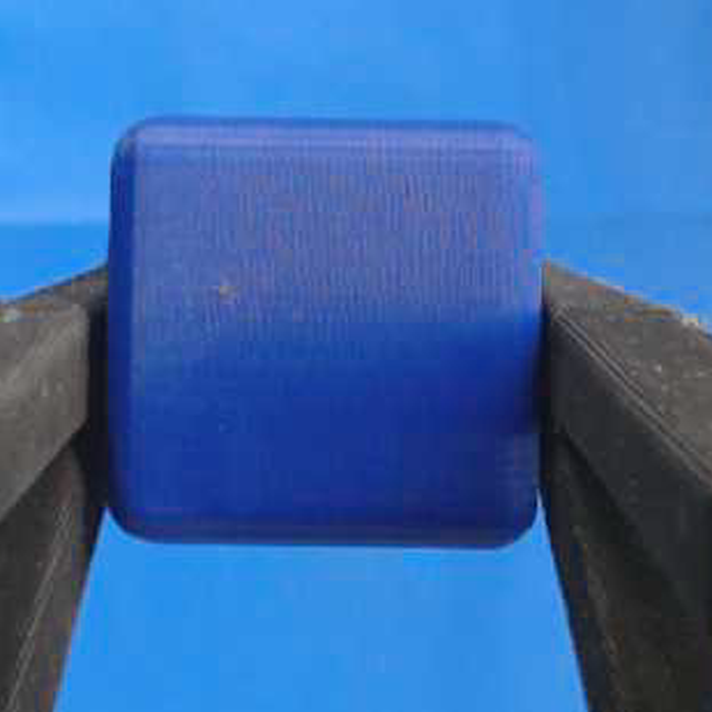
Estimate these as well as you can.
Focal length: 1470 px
teleop here, will the block at (326, 328) fit between the pads at 0.018 meters open? Reply YES or NO. NO
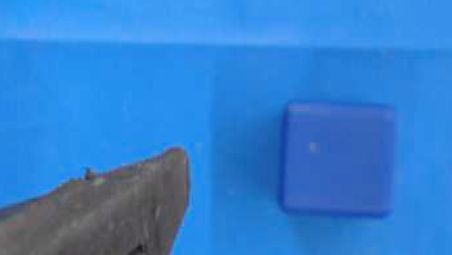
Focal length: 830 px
teleop here, will the blue block at (337, 160) fit between the pads at 0.06 meters open? Reply YES or NO. YES
